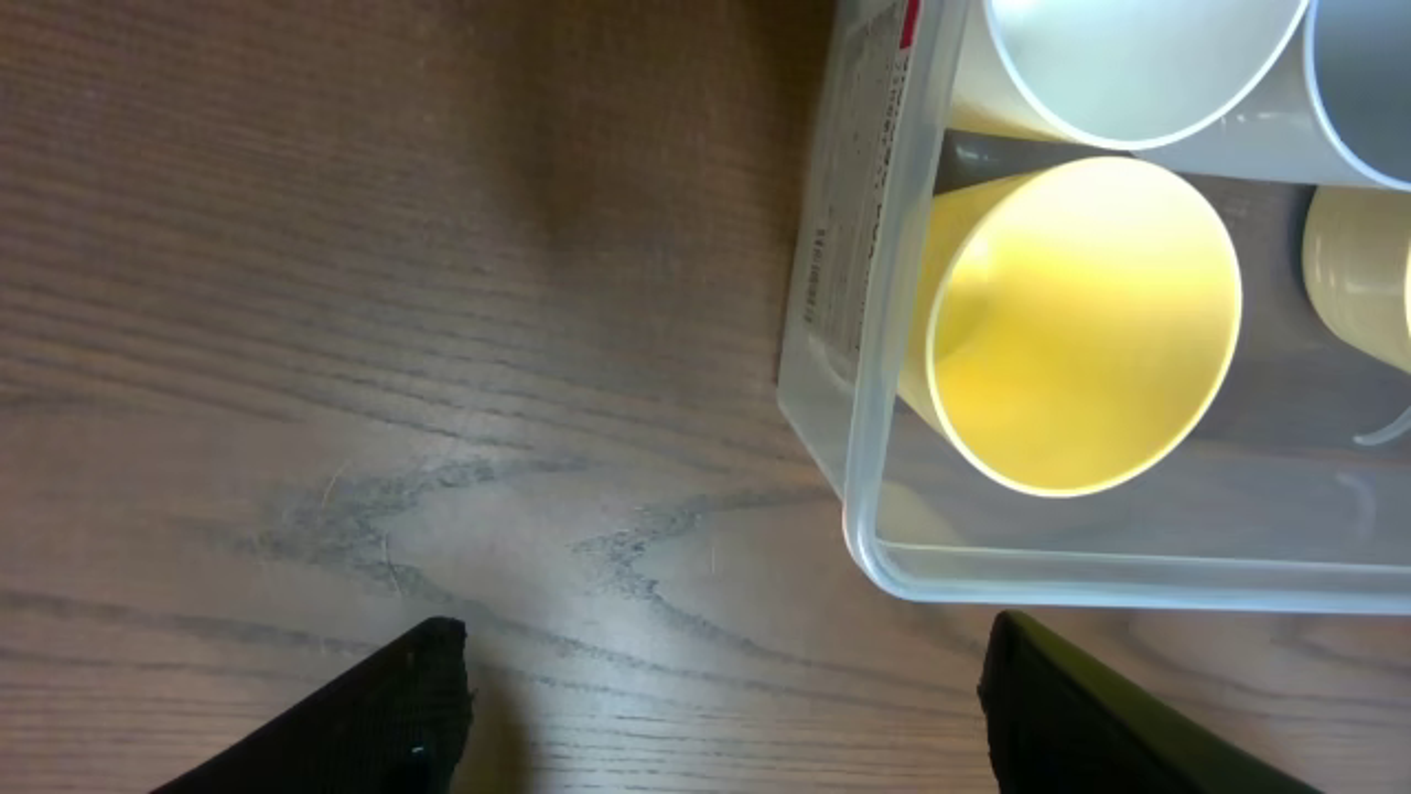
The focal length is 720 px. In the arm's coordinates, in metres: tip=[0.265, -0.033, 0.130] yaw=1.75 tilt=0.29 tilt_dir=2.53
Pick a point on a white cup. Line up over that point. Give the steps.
White cup: pixel (1099, 73)
Going straight down, the gripper lands at: (615, 391)
Offset right in the picture: about 0.096 m
Offset up in the picture: about 0.086 m
Picture right, in the arm's axes = (cos(yaw), sin(yaw)) = (cos(1.75), sin(1.75)) = (-0.178, 0.984)
Picture up, in the arm's axes = (-sin(yaw), cos(yaw)) = (-0.984, -0.178)
Move = offset right * picture right + offset up * picture up = 0.096 * (-0.178, 0.984) + 0.086 * (-0.984, -0.178) = (-0.102, 0.079) m
New position = tip + move = (0.265, -0.033) + (-0.102, 0.079) = (0.163, 0.046) m
Length of the move = sqrt((-0.102)^2 + 0.079^2) = 0.129 m
Lined up already (within 0.02 m)? 0.129 >= 0.02, so no
